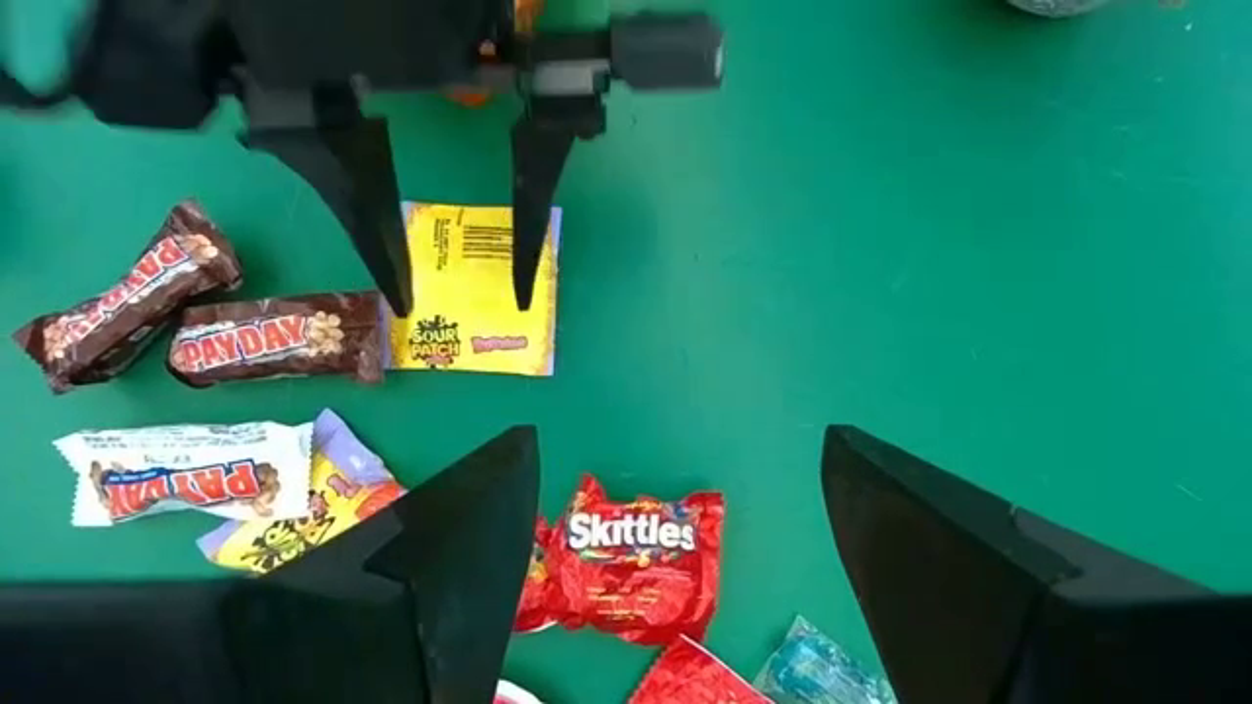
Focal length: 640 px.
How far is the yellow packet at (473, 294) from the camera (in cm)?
29.6
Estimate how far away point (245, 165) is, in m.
0.301
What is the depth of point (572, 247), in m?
0.300
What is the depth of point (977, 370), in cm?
29.9
